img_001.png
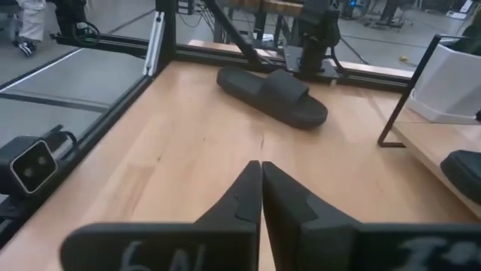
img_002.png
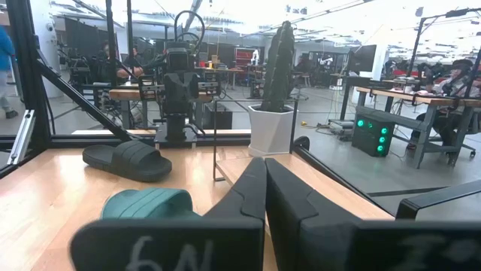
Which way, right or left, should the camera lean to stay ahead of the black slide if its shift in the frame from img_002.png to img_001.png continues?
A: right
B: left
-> A
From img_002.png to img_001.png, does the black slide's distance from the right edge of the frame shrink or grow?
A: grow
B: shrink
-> B
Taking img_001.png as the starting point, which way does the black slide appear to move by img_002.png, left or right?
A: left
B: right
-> A
